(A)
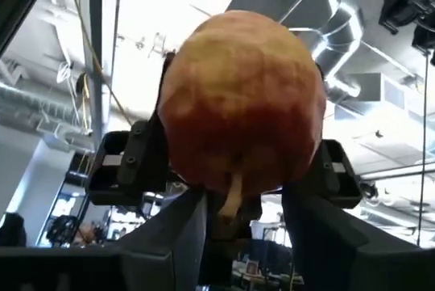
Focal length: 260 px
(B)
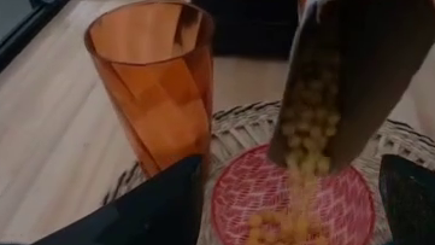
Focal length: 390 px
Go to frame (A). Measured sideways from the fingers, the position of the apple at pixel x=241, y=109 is 0.4 centimeters to the left.
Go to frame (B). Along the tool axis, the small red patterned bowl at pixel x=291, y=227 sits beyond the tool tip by 13.8 centimeters.
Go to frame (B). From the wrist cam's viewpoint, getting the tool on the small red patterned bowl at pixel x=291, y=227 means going down.
